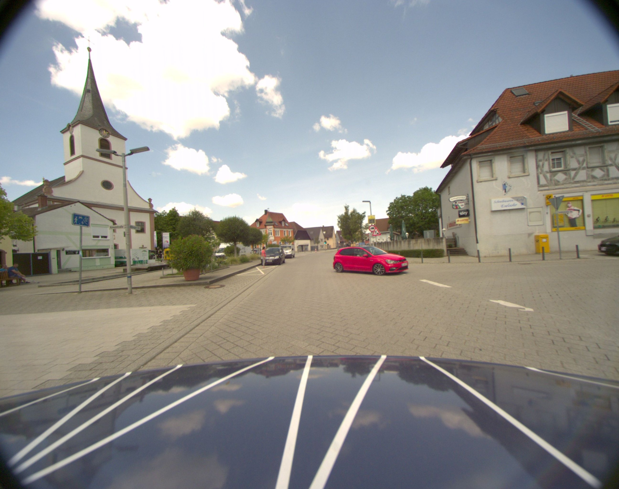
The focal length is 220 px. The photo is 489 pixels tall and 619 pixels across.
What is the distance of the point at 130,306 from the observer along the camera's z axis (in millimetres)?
6719

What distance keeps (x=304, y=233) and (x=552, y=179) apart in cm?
6314

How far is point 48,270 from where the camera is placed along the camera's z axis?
21.7 m

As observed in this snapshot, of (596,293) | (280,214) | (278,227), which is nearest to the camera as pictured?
(596,293)

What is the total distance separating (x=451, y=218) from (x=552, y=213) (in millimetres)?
7793

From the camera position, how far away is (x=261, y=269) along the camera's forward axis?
16.5 metres

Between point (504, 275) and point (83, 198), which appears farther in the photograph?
point (83, 198)

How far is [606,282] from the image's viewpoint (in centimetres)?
679

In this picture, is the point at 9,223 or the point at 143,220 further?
the point at 143,220

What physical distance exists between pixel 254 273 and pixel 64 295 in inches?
330

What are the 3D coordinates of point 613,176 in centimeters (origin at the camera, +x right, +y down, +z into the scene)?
(1935, -450, 1391)

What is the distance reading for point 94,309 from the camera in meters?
6.58

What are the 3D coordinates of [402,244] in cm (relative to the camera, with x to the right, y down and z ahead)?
(945, -27, 2240)

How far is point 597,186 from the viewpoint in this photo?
14.1m

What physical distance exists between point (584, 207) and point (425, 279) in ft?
47.6

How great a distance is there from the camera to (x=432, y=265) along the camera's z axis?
13.5 metres

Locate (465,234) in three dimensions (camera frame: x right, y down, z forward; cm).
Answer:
(1281, -104, 1805)

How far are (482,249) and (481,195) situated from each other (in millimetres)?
3842

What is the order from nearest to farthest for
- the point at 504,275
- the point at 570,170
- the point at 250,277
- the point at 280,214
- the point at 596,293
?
the point at 596,293, the point at 504,275, the point at 250,277, the point at 570,170, the point at 280,214

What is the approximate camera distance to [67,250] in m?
24.4

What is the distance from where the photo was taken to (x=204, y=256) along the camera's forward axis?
9706 mm

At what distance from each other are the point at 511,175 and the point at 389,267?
501 inches

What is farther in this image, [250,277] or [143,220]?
[143,220]
